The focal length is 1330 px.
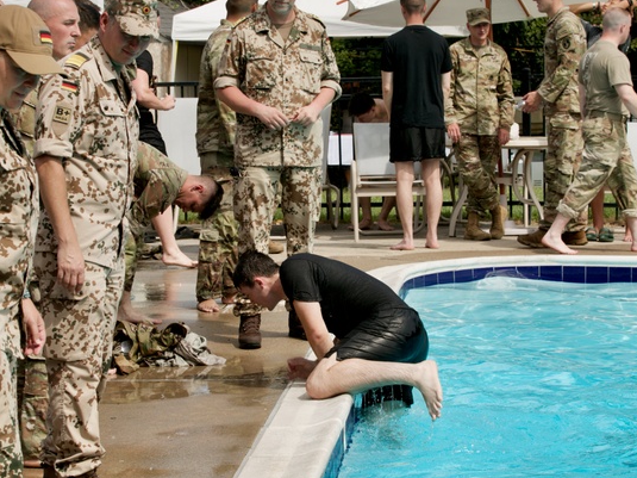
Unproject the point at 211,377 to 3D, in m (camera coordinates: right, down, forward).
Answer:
(-0.58, 0.75, 7.24)

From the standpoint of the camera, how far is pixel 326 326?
6.84 m

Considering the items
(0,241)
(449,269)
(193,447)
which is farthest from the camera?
(449,269)

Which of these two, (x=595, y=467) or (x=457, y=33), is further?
(x=457, y=33)

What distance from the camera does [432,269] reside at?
1071 cm

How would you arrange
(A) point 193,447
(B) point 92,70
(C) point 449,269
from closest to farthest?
(B) point 92,70 < (A) point 193,447 < (C) point 449,269

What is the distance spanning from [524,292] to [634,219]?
58.7 inches

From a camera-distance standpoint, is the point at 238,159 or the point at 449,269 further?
the point at 449,269

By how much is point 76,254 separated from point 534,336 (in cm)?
545

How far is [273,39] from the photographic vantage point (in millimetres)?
7785

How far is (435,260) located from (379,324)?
4405mm

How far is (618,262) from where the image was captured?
1096cm

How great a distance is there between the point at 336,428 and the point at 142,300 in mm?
4111

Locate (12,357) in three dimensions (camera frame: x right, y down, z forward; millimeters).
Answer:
(-897, 345, 3918)

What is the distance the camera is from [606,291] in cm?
1081

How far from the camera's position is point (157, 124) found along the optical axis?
13.1m

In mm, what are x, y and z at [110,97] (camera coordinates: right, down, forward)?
(-778, -529, 4971)

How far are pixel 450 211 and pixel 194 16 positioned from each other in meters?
3.80

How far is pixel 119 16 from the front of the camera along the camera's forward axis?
194 inches

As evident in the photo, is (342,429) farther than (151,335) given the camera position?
No

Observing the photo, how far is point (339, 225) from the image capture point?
14091 mm

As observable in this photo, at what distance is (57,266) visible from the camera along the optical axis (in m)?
4.78

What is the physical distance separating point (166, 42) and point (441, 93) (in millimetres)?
11101
